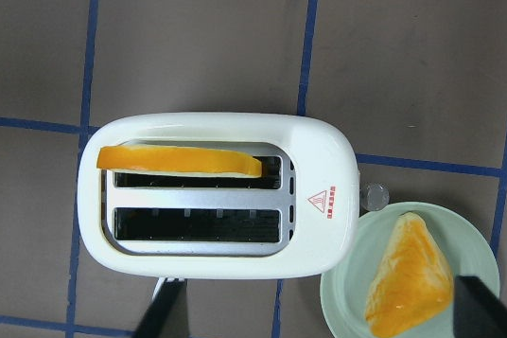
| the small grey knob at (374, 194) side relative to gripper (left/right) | right |
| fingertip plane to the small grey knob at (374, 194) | 200 mm |
